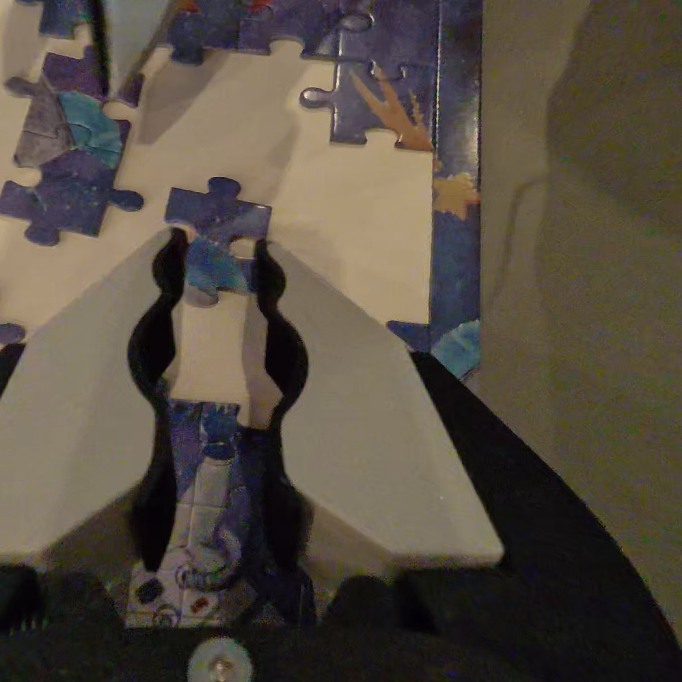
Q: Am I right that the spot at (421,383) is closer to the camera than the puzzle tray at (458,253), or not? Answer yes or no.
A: yes
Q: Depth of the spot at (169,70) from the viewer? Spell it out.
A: sixteen centimetres
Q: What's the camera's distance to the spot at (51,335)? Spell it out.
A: nine centimetres
